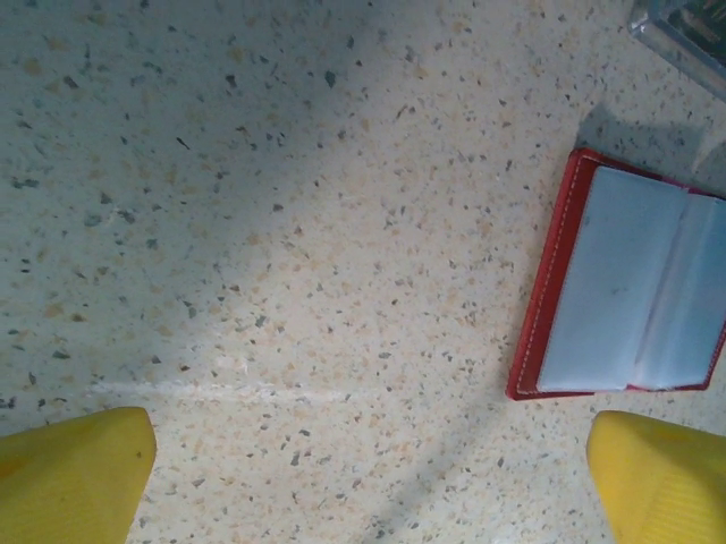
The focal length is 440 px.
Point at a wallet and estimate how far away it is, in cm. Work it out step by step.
Pixel: (626, 311)
Edges: (608, 390), (665, 178)
Apparent size = sqrt((665 - 608)^2 + (390 - 178)^2) = 220 px
True size: about 9.7 cm
Depth = focal length * true size / apparent size = 440 * 9.7 / 220 = 19.4 cm
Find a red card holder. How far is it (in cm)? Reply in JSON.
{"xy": [583, 161], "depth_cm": 16.6}
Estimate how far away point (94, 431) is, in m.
0.08
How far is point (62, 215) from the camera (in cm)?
10.8
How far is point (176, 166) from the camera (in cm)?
11.6
